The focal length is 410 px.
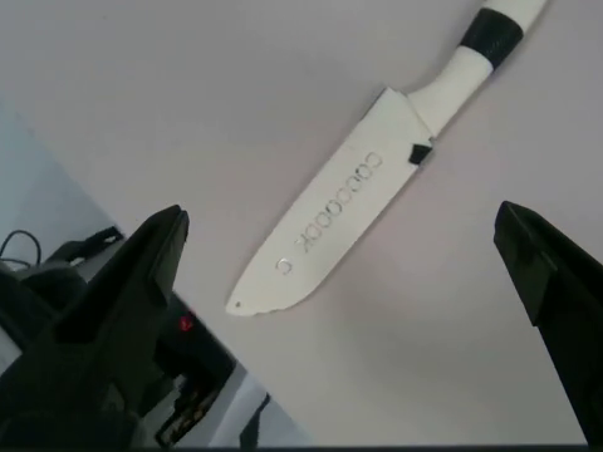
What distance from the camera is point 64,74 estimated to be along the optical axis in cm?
23.1

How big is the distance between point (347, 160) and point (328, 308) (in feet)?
0.26

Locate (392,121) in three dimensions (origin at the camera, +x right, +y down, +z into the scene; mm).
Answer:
(47, -54, 209)

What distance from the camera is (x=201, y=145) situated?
0.739 ft

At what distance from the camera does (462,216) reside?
0.701 feet

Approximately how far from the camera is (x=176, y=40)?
22.2 centimetres

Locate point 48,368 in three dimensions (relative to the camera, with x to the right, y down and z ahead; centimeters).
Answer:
(-4.3, 2.4, 7.1)

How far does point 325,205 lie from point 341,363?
8.8 centimetres

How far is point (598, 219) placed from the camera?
0.680 feet

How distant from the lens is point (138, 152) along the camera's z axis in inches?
9.06

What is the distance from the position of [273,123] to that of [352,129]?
4.2 centimetres

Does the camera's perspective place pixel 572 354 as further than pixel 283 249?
No

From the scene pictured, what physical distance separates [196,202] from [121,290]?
5.62 inches

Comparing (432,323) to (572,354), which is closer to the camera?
(572,354)

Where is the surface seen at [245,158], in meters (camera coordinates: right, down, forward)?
(-0.030, -0.036, 0.223)

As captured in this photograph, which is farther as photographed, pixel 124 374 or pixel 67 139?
pixel 67 139

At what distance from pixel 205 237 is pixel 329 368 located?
0.10m

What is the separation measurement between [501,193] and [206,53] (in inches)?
6.81

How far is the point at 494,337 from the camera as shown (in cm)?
21.6

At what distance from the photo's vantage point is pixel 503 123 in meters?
0.21

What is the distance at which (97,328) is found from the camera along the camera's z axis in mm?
85
